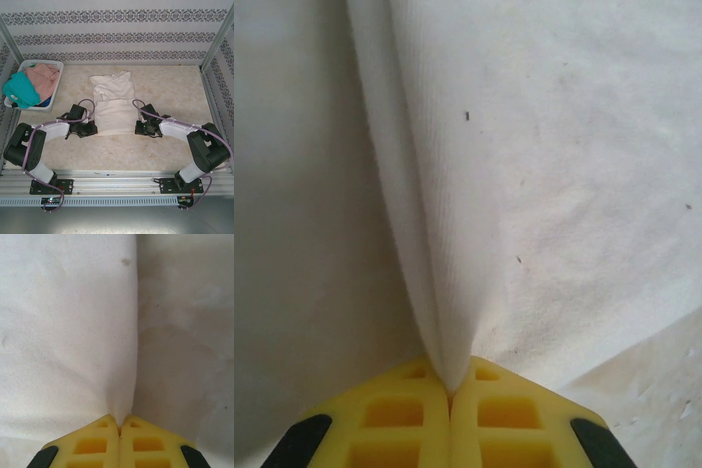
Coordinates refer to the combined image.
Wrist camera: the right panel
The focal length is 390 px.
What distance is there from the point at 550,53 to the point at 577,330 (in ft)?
0.31

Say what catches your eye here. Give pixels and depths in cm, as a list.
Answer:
- cloth [463, 244]: 9.9 cm

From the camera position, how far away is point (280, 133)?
0.238 ft

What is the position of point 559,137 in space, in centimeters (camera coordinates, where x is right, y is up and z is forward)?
(2.9, 3.1, 12.3)

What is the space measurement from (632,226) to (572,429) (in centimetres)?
11.2

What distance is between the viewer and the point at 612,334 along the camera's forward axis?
0.526 ft

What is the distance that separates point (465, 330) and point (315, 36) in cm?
7.4

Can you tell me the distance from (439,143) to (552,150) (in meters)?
0.04

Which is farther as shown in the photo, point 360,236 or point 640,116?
point 640,116

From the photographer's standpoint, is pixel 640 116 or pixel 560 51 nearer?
pixel 560 51

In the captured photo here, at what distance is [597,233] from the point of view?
0.14m

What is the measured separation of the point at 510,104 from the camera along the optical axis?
0.353 feet

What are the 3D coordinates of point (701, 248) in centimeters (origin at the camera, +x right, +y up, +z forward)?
(11.6, -0.7, 19.6)

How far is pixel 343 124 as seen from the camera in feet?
0.26

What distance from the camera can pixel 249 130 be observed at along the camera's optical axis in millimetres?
69

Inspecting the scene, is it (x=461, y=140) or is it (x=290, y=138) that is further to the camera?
(x=461, y=140)

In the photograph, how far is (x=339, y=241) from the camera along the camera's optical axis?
84 millimetres

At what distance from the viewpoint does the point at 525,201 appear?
4.66 inches
